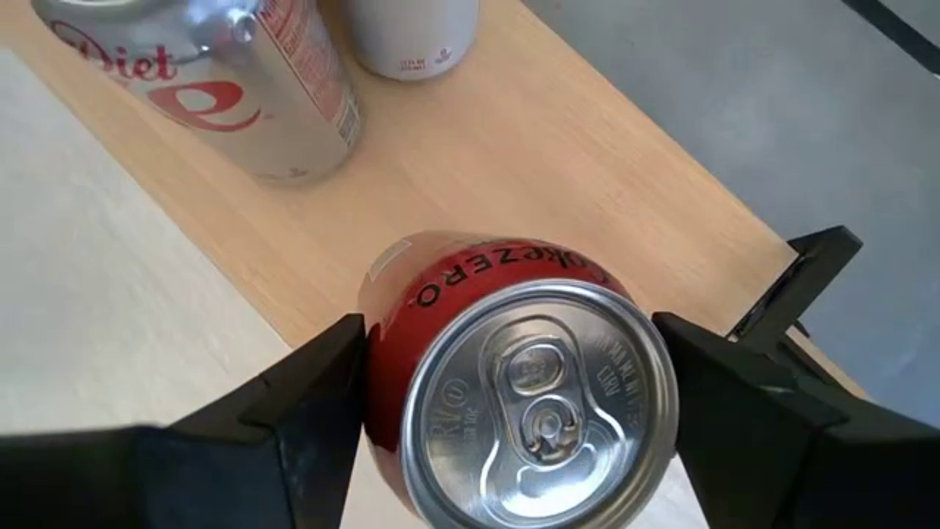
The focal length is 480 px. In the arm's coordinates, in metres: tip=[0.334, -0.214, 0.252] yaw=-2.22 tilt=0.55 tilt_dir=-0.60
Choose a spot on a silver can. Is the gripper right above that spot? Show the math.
Silver can: pixel (251, 74)
Where the gripper would land: (512, 345)
Error right in the image ~ -0.071 m
Error up in the image ~ 0.074 m
Image right, in the arm's axes = (cos(yaw), sin(yaw)) = (cos(-2.22), sin(-2.22)) = (-0.605, -0.797)
Image up, in the arm's axes = (-sin(yaw), cos(yaw)) = (0.797, -0.605)
Move = error right * image right + error up * image up = -0.071 * (-0.605, -0.797) + 0.074 * (0.797, -0.605) = (0.102, 0.012) m
New position = tip + move = (0.334, -0.214) + (0.102, 0.012) = (0.436, -0.202) m
Distance to move = sqrt(0.102**2 + 0.012**2) = 0.103 m
Lined up (within 0.02 m)? 0.103 >= 0.02, so no
